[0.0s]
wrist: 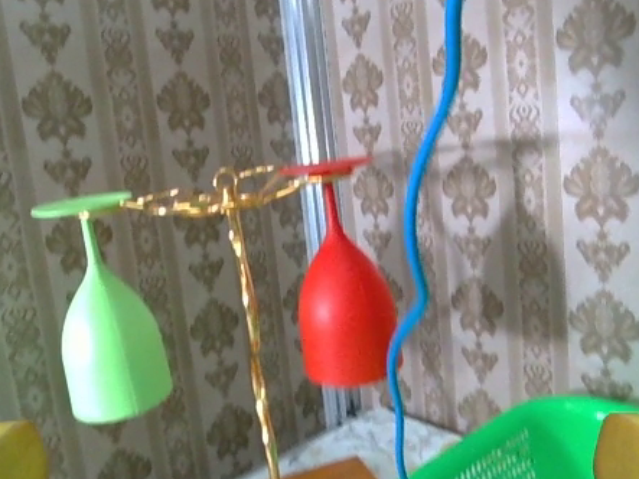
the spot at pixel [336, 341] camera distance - 42 cm.
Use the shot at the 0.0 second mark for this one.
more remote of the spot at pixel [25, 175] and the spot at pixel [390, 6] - The spot at pixel [390, 6].
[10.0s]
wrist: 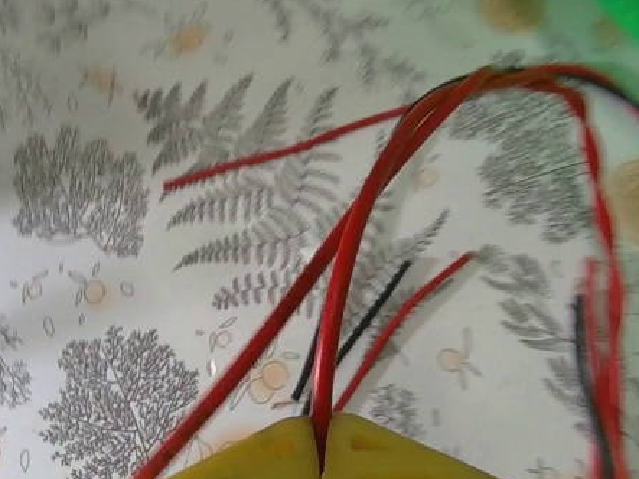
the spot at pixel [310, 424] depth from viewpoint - 9 cm.
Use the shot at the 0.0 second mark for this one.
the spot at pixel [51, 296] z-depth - 56 cm.
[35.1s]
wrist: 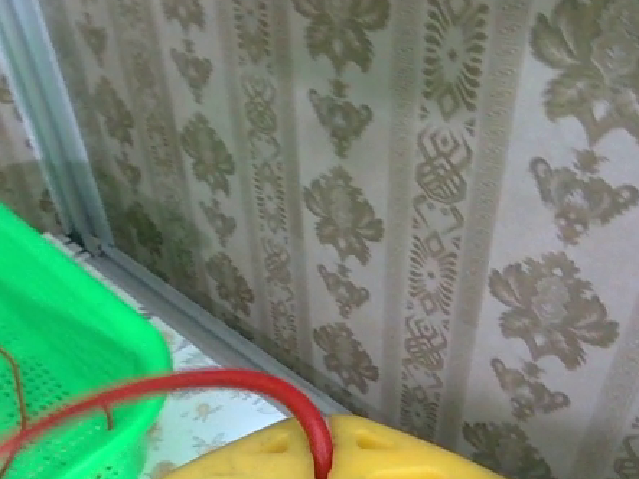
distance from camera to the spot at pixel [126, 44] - 45 cm.
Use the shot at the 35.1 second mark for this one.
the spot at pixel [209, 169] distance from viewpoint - 46 cm.
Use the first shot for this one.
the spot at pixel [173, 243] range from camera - 65 cm.
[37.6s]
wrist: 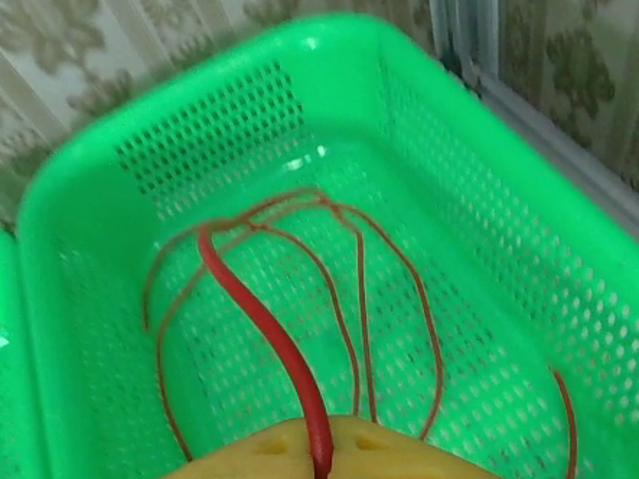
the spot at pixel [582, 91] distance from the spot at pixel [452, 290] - 19 cm.
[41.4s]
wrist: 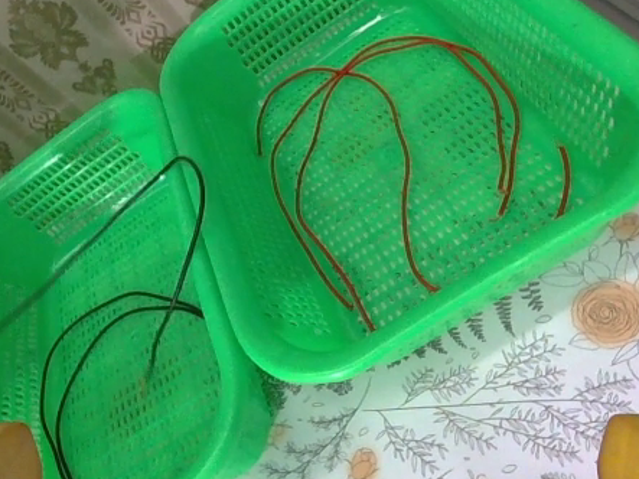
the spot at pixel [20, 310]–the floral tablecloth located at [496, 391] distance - 44 cm.
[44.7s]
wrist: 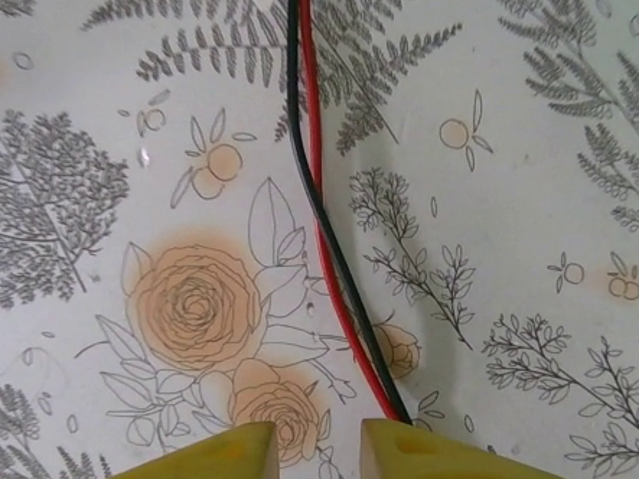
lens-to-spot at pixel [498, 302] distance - 16 cm.
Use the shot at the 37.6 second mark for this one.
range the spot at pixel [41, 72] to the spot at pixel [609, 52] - 37 cm.
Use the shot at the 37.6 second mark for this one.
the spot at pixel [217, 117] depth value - 40 cm.
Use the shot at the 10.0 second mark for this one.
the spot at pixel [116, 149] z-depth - 24 cm.
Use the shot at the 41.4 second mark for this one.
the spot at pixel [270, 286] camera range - 37 cm.
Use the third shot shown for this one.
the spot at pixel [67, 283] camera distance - 43 cm.
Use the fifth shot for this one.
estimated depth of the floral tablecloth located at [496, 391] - 34 cm.
